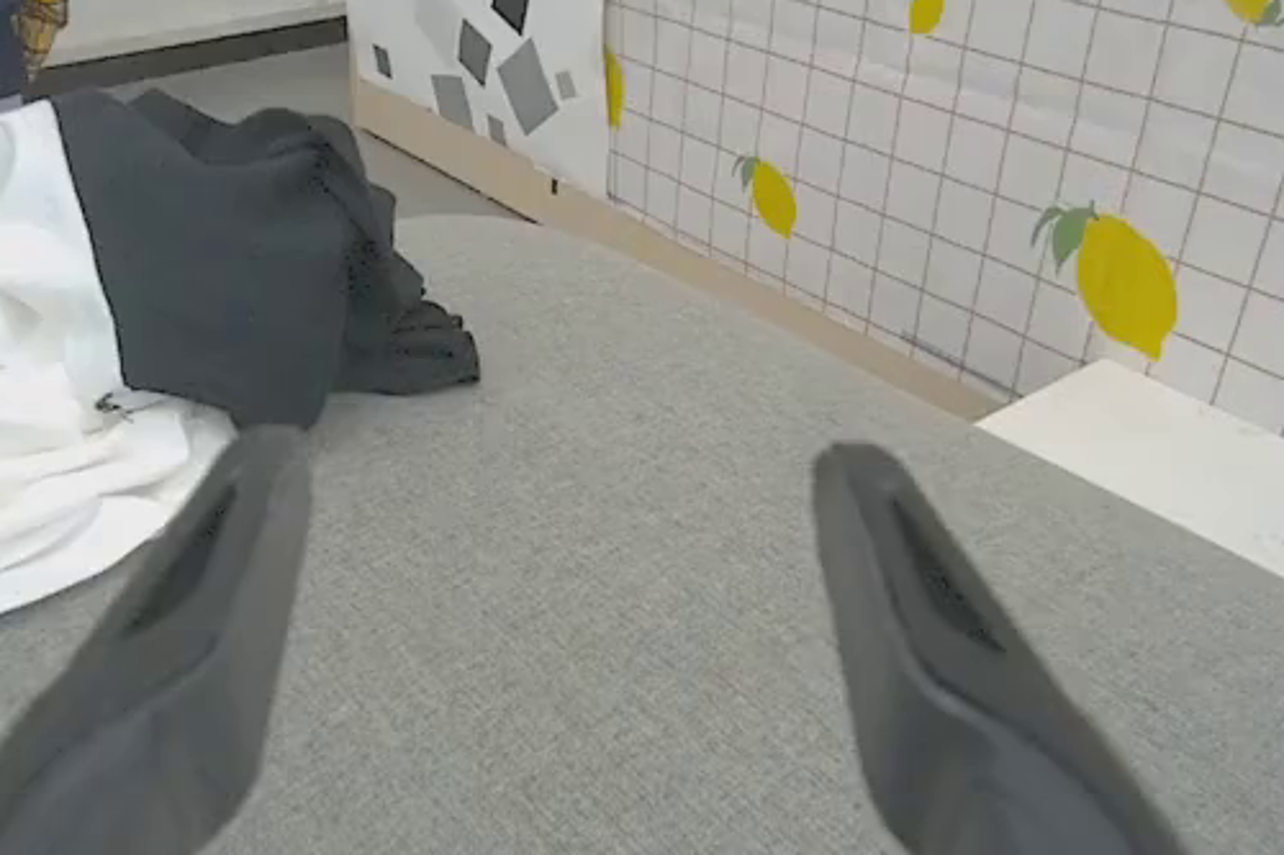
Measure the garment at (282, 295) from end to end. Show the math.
Real size ≈ 10.1 cm
Opposite edges: (238, 125), (315, 421)
Size in pixels = √((315 - 238)² + (421 - 125)²) = 306 px
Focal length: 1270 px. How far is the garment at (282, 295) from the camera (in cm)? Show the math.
Depth = focal length · real size / size in pixels = 1270 · 10.1 / 306 = 41.9 cm
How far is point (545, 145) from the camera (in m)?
1.456
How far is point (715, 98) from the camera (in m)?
1.211
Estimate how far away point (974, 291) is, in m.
1.033
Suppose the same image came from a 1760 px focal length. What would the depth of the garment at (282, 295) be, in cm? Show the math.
Depth = focal length · real size / size in pixels = 1760 · 10.1 / 306 = 58.1 cm
